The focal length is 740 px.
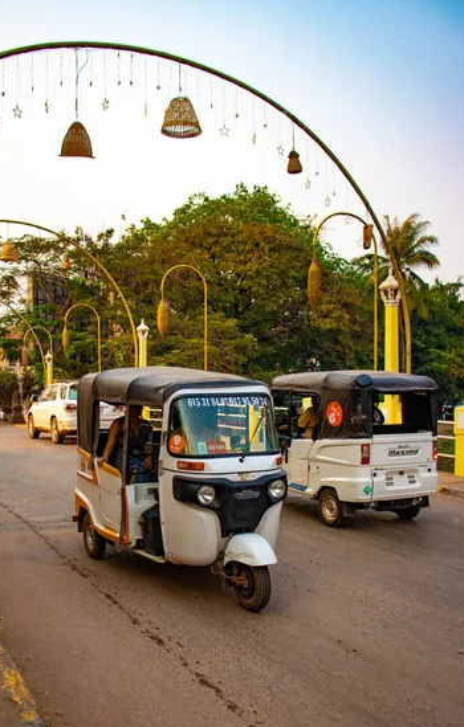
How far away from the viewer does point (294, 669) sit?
525 cm

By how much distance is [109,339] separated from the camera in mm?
44901

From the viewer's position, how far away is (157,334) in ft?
140

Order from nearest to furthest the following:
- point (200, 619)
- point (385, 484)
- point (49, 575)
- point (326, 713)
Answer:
point (326, 713), point (200, 619), point (49, 575), point (385, 484)

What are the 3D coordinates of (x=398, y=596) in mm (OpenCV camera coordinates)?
(1595, 2237, 7097)

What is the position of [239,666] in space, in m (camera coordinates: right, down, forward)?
(0.05, 2.17, 5.29)

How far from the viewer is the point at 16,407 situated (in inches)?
1956

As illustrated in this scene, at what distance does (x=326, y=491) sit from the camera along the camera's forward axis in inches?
418

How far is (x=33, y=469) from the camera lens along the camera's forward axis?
16750 millimetres

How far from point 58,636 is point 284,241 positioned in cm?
3952

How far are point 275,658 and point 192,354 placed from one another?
33949 millimetres

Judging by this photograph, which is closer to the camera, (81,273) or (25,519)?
(25,519)

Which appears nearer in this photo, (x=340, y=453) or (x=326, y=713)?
(x=326, y=713)

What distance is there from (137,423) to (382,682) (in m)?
3.76

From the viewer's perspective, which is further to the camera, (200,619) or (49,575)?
(49,575)

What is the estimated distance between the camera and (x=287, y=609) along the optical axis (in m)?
6.61

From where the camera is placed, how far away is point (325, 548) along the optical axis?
9.11 metres

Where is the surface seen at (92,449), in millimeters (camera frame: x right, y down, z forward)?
(-1589, 979, 8384)

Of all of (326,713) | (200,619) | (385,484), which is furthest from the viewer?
(385,484)

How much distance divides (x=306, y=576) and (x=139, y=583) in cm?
175

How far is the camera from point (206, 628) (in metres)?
6.10

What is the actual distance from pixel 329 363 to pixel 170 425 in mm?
39861

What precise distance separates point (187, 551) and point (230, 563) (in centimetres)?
40
